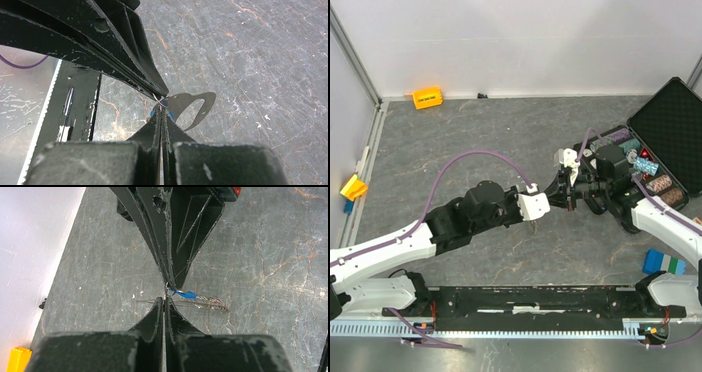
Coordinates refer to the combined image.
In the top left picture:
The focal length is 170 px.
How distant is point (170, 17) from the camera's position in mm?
490

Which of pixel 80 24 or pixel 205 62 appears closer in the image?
pixel 80 24

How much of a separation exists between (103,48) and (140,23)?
5.7cm

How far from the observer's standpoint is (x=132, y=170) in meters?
0.032

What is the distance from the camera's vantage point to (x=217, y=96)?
352mm

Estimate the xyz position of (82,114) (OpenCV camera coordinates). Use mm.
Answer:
(-179, 46, 369)

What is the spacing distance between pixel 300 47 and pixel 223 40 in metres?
0.173

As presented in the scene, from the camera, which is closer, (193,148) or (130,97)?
(193,148)

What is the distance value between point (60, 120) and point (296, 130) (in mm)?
471

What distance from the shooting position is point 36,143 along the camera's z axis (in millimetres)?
346

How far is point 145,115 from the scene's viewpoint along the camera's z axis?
1.151 ft

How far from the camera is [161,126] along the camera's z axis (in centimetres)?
10.3

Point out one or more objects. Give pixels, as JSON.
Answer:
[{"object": "flat silver key", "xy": [182, 97]}, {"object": "thin wire keyring", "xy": [157, 97]}]

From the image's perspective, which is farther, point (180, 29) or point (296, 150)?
point (180, 29)

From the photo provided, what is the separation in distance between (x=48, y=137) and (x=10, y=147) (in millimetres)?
81

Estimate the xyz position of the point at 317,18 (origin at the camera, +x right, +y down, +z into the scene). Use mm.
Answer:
(393, -192, 424)

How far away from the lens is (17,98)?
408 millimetres

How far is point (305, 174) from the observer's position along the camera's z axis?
0.269 m
